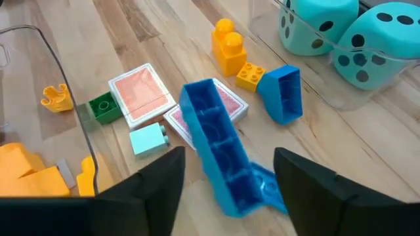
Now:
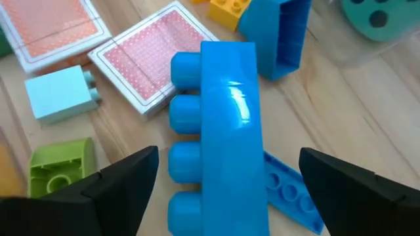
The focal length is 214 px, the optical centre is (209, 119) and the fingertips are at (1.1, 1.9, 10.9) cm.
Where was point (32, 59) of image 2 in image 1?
[133, 120]
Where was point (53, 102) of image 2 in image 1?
[143, 145]
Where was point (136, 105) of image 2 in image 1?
[192, 145]
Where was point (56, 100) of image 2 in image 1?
[144, 143]
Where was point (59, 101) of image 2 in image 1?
[146, 144]
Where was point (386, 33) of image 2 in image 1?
[370, 85]
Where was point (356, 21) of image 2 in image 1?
[347, 77]
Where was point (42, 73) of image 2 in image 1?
[139, 128]
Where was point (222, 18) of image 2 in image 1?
[246, 85]
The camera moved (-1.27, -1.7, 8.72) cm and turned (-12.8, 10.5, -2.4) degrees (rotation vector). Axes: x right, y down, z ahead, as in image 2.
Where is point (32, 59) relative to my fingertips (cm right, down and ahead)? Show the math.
In image 1: (133, 120)
Lens distortion: small
Corrected for the turn = (133, 120) rotated by (12.8, -10.5, 2.4) degrees = (83, 65)
Shift in x = 83 - 32 = 51 px
Pixels from centre = 83 - 209 = -126 px
Depth = (focal length · move right - pixels from centre · move ahead) / shift = (214 · (-1.27) - (-126) · 8.72) / 51 = (-271.78 - (-1098.72)) / 51 = 826.94 / 51 = 16.2 cm
Right of the camera ≈ -13.6 cm
Down from the camera ≈ -4.6 cm
Offset = (right, down, depth) - fingertips = (-13.6, -4.6, 16.2) - (1.1, 1.9, 10.9) = (-14.7, -6.5, 5.3) cm
Would closing now pinch that exact spot? no
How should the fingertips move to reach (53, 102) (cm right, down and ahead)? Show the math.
In image 1: (143, 145)
Lens distortion: small
Corrected for the turn = (143, 145) rotated by (12.8, -10.5, 2.4) degrees = (97, 93)
Shift in x = 97 - 53 = 44 px
Pixels from centre = 97 - 209 = -112 px
Depth = (focal length · move right - pixels from centre · move ahead) / shift = (214 · (-1.27) - (-112) · 8.72) / 44 = (-271.78 - (-976.64)) / 44 = 704.86 / 44 = 16.0 cm
Right of the camera = (x - centre x) · depth / focal length = (53 - 209) · 16.0 / 214 = -11.7 cm
Down from the camera = (y - centre y) · depth / focal length = (102 - 119) · 16.0 / 214 = -1.3 cm
Offset = (right, down, depth) - fingertips = (-11.7, -1.3, 16.0) - (1.1, 1.9, 10.9) = (-12.8, -3.2, 5.1) cm
Would closing now pinch that exact spot? no
